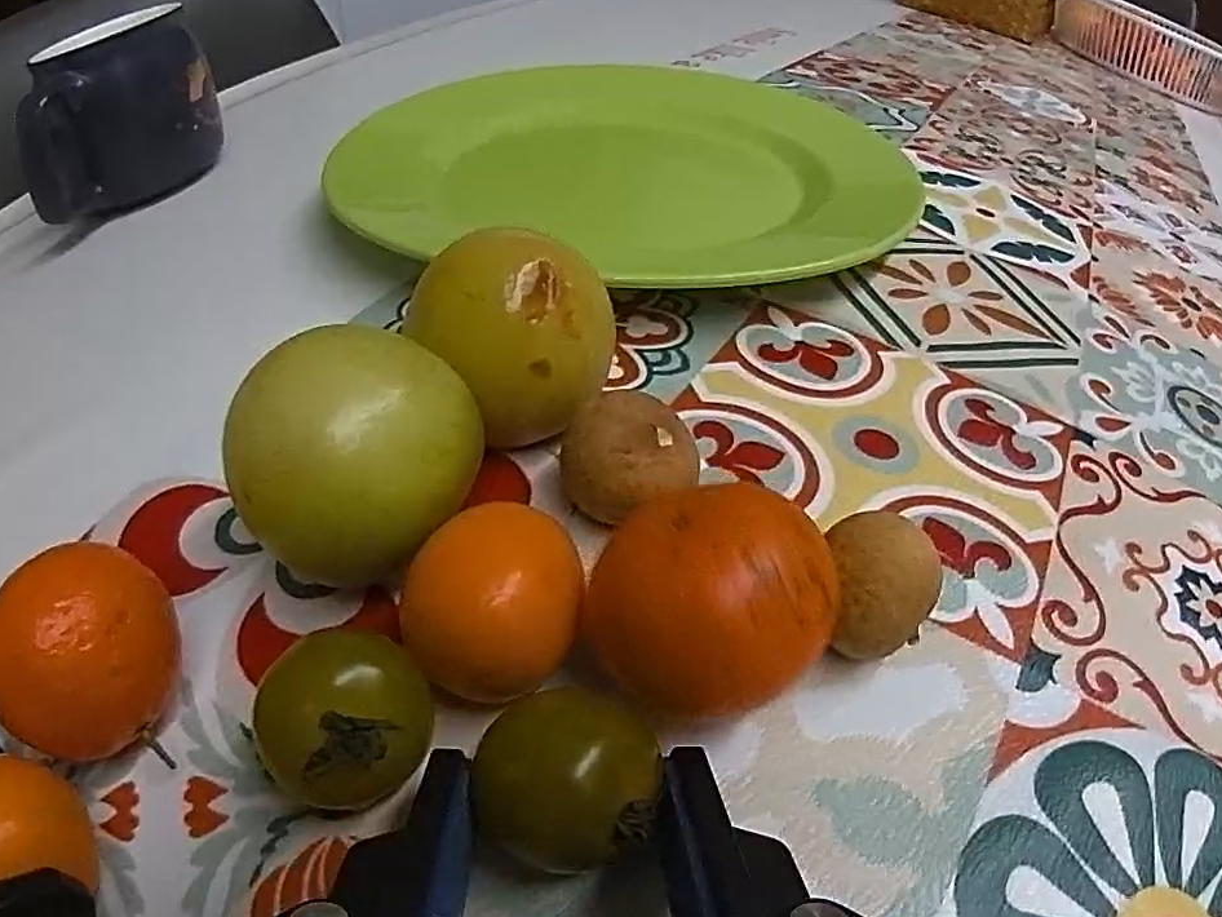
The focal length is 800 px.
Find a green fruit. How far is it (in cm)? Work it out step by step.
Pixel: (565, 778)
Edges: (476, 753), (654, 804)
Size in pixels = √((654 - 476)² + (804 - 753)²) = 185 px
Actual size ≈ 2.7 cm
Depth = focal length · actual size / size in pixels = 800 · 2.7 / 185 = 11.7 cm
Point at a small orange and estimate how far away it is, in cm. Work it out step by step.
Pixel: (492, 592)
Edges: (470, 699), (513, 502)
Size in pixels = √((513 - 470)² + (699 - 502)²) = 202 px
Actual size ≈ 3.4 cm
Depth = focal length · actual size / size in pixels = 800 · 3.4 / 202 = 13.5 cm
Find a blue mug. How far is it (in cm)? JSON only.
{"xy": [119, 119], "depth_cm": 26.9}
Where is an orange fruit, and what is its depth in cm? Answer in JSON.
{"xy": [76, 650], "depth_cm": 11.3}
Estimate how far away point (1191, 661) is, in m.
0.141
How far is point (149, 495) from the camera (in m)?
0.181
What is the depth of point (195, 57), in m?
0.284
